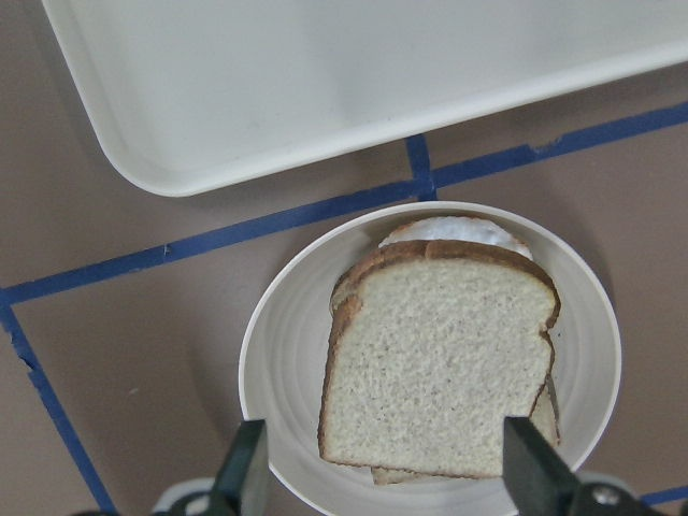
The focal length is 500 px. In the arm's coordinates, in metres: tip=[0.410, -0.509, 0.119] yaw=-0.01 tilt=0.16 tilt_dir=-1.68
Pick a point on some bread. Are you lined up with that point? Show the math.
Bread: at (441, 352)
Going straight down, the gripper lands at: (375, 343)
Offset right in the image ≈ 0.031 m
Offset up in the image ≈ -0.005 m
Image right, in the arm's axes = (cos(yaw), sin(yaw)) = (cos(-0.01), sin(-0.01)) = (1.000, -0.010)
Image up, in the arm's axes = (-sin(yaw), cos(yaw)) = (0.010, 1.000)
Move = offset right × image right + offset up × image up = 0.031 × (1.000, -0.010) + (-0.005) × (0.010, 1.000) = (0.031, -0.005) m
Target = tip + move = (0.410, -0.509) + (0.031, -0.005) = (0.441, -0.514) m
Length of the move = √(0.031² + (-0.005)²) = 0.031 m
Lined up (within 0.02 m)? 0.031 ≥ 0.02, so no
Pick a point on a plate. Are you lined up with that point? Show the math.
Plate: at (283, 359)
Going straight down, the gripper lands at: (375, 343)
Offset right in the image ≈ -0.048 m
Offset up in the image ≈ -0.024 m
Image right, in the arm's axes = (cos(yaw), sin(yaw)) = (cos(-0.01), sin(-0.01)) = (1.000, -0.010)
Image up, in the arm's axes = (-sin(yaw), cos(yaw)) = (0.010, 1.000)
Move = offset right × image right + offset up × image up = -0.048 × (1.000, -0.010) + (-0.024) × (0.010, 1.000) = (-0.048, -0.024) m
Target = tip + move = (0.410, -0.509) + (-0.048, -0.024) = (0.362, -0.533) m
Length of the move = √((-0.048)² + (-0.024)²) = 0.054 m
Lined up (within 0.02 m)? 0.054 ≥ 0.02, so no
